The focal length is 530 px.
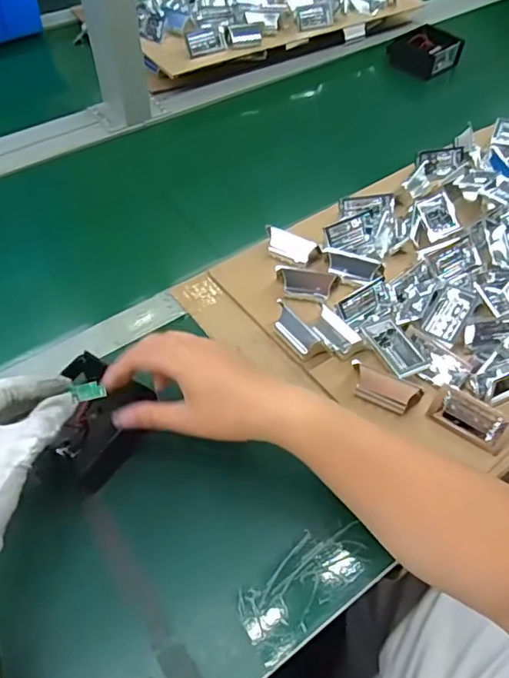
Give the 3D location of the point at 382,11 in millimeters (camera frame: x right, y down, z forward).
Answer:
(226, -578, 934)

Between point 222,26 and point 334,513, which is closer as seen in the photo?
point 334,513

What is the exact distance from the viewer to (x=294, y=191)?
0.96m

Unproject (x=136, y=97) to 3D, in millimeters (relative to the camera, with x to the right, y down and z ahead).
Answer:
(-165, -338, 738)

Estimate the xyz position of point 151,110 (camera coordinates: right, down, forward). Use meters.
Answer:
(-0.152, -0.337, 0.777)

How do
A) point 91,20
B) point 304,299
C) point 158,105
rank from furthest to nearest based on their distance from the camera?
point 158,105 → point 91,20 → point 304,299

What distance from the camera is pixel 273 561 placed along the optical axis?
393 millimetres

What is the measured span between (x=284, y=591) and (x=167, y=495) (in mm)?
114

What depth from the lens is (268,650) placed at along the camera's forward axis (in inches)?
14.11

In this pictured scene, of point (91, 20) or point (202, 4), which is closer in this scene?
point (91, 20)

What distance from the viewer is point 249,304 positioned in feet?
1.78

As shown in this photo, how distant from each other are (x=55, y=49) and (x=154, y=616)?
0.99m

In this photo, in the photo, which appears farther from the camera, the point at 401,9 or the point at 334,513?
the point at 401,9

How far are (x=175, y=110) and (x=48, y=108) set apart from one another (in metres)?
0.38

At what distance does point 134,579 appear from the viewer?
0.39 metres

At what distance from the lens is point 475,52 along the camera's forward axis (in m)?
1.22

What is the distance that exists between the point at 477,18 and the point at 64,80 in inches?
35.55

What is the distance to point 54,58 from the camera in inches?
38.80

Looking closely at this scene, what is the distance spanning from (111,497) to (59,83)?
89.0 centimetres

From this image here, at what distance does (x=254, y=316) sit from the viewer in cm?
53.4

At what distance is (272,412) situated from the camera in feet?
1.19

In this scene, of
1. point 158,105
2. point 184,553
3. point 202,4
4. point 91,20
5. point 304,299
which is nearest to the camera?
point 184,553

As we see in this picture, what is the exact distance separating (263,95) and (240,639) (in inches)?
32.70
